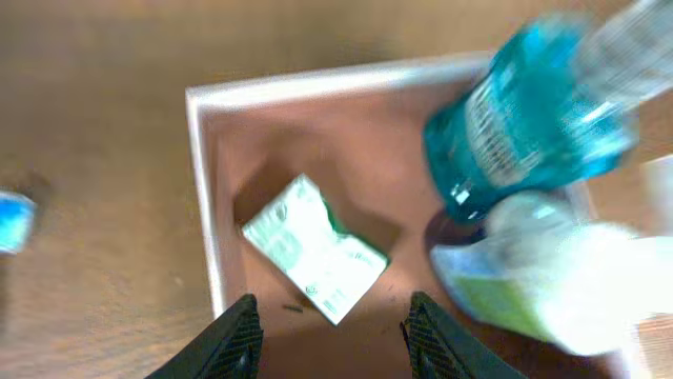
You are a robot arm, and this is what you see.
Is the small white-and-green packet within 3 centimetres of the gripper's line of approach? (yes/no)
No.
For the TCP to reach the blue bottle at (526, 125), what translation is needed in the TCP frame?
Right: 9.0 centimetres, up: 2.9 centimetres and forward: 8.8 centimetres.
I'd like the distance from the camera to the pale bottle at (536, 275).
15.1 centimetres.
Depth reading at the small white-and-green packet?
21.9 centimetres.
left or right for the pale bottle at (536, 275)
Right.
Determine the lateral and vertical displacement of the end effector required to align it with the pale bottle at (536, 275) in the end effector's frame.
Right: 9.0 centimetres and down: 2.8 centimetres.
